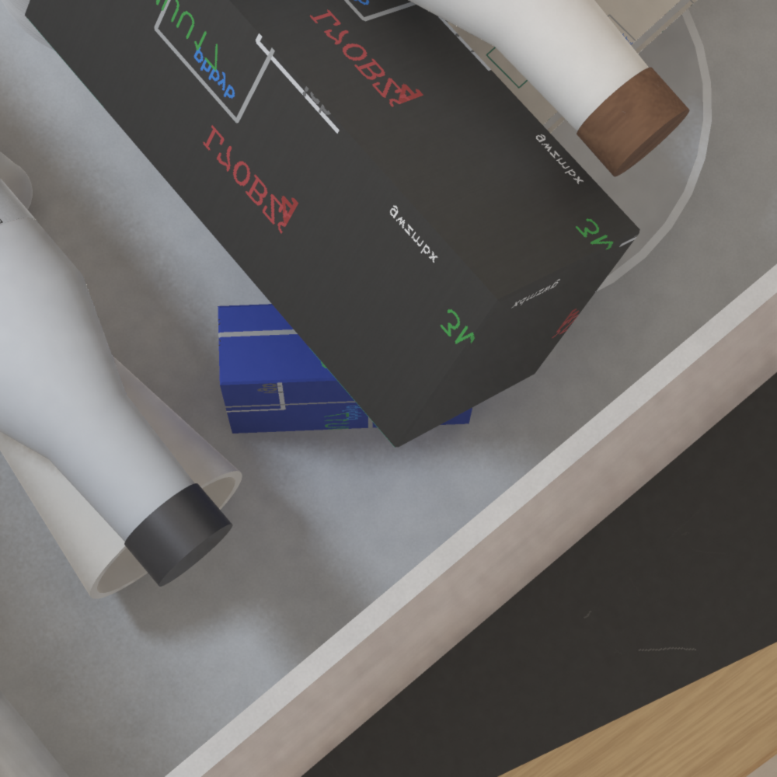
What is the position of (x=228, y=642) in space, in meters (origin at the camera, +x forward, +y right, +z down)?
(0.732, -0.056, 0.089)

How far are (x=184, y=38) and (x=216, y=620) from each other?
0.210 meters

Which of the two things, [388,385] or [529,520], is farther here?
[388,385]

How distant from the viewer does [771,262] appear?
77.0 cm

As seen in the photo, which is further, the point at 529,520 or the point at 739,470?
the point at 739,470

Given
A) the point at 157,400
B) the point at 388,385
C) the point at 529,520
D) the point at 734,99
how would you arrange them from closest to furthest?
1. the point at 529,520
2. the point at 388,385
3. the point at 157,400
4. the point at 734,99

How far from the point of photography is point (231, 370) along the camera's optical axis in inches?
26.91

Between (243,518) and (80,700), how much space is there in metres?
0.085

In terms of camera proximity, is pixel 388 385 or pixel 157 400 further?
pixel 157 400

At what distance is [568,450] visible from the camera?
1.733 feet

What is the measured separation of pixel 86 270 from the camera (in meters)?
0.765

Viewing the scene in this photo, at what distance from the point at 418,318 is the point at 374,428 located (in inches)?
5.69

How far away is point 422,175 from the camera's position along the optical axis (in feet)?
1.993

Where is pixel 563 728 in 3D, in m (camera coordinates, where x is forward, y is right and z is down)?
(0.729, 0.061, 0.118)

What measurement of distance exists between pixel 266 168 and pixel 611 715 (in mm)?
234

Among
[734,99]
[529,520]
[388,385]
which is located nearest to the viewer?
[529,520]

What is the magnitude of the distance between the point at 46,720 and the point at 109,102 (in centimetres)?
21.5

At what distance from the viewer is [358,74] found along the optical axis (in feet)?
2.046

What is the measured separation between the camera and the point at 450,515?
0.744m

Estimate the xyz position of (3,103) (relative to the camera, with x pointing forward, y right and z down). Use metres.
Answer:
(0.781, -0.144, -0.106)

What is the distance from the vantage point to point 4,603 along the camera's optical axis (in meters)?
0.734

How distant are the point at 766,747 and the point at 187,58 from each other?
31.0 centimetres

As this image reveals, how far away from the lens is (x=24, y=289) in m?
0.645
